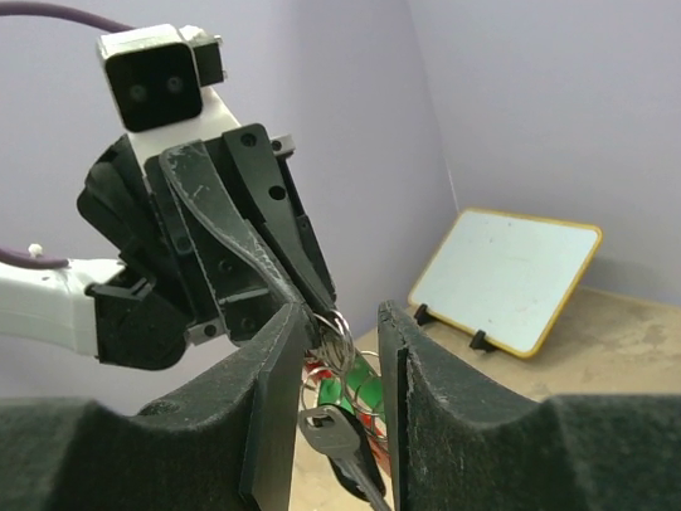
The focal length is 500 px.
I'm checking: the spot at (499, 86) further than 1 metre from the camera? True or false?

false

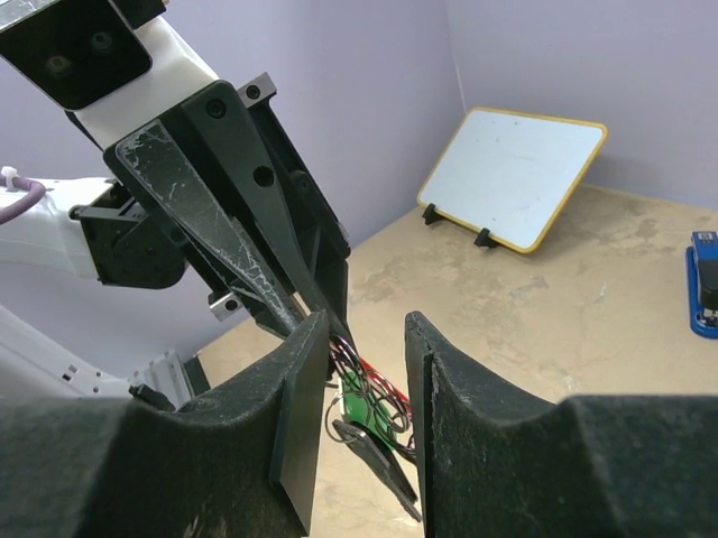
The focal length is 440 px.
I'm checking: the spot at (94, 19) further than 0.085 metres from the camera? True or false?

true

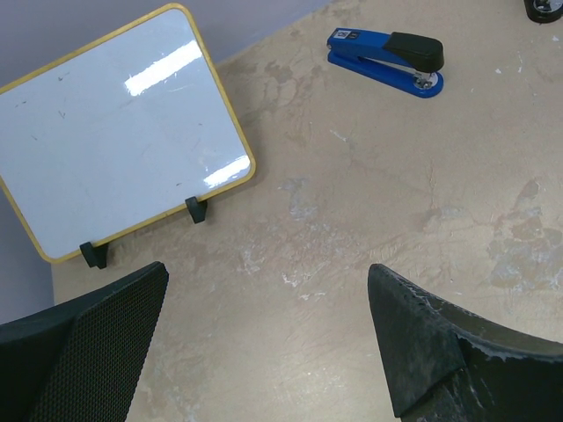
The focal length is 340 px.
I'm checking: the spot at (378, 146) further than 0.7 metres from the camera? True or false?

false

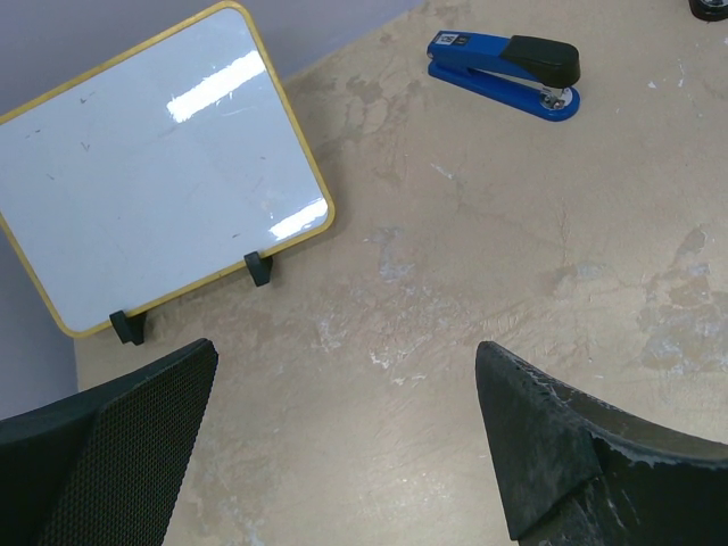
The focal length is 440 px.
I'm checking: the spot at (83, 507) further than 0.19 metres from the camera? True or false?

false

